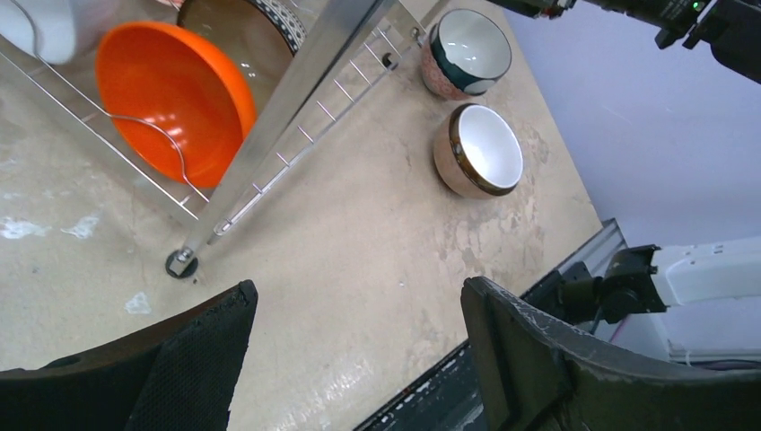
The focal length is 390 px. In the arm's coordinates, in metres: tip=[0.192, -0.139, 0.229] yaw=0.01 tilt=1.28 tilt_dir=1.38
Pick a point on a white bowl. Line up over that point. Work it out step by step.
White bowl: pixel (72, 21)
Spot straight below the gripper: (222, 333)
Gap right in the image ≈ -0.134 m
Gap up in the image ≈ 0.154 m
Image right, in the arm's axes = (cos(yaw), sin(yaw)) = (cos(0.01), sin(0.01)) = (1.000, 0.010)
Image up, in the arm's axes = (-sin(yaw), cos(yaw)) = (-0.010, 1.000)
Move = gap right · image right + gap up · image up = -0.134 · (1.000, 0.010) + 0.154 · (-0.010, 1.000) = (-0.136, 0.153) m
Target = tip + move = (0.192, -0.139) + (-0.136, 0.153) = (0.056, 0.014) m
Length of the move = √((-0.136)² + 0.153²) = 0.205 m
Lined up before moving (within 0.02 m)? 0.205 ≥ 0.02, so no
